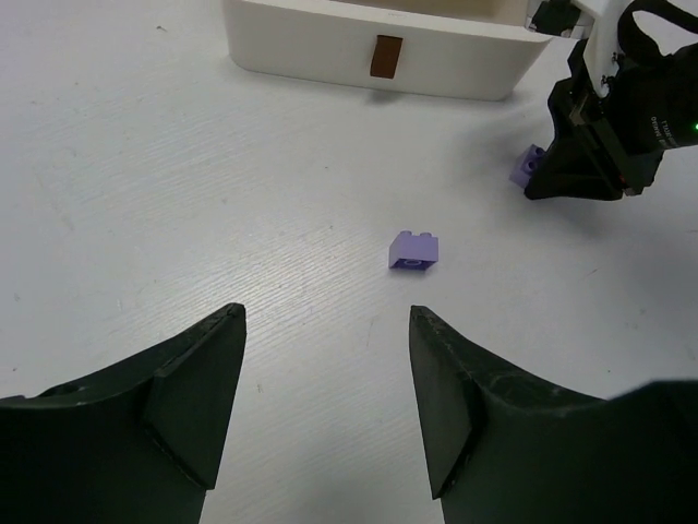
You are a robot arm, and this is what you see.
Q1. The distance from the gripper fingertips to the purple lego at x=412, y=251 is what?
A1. 0.188 metres

